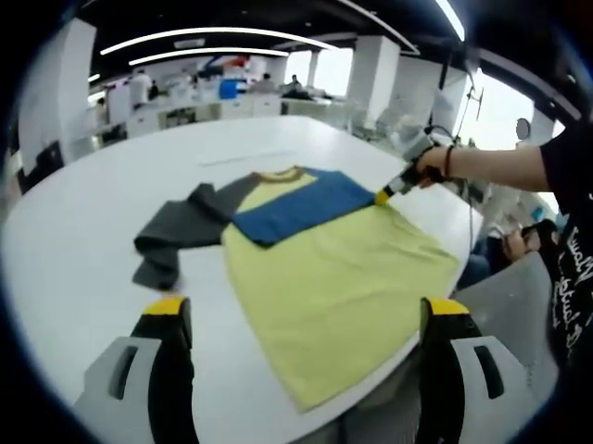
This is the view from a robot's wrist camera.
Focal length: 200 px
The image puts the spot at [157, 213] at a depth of 11.5 inches.
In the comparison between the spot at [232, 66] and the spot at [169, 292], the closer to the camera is the spot at [169, 292].
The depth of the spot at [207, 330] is 6.9 inches.
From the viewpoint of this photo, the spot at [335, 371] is 6.2 inches away.
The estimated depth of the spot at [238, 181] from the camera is 16.2 inches.
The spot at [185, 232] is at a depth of 11.0 inches.
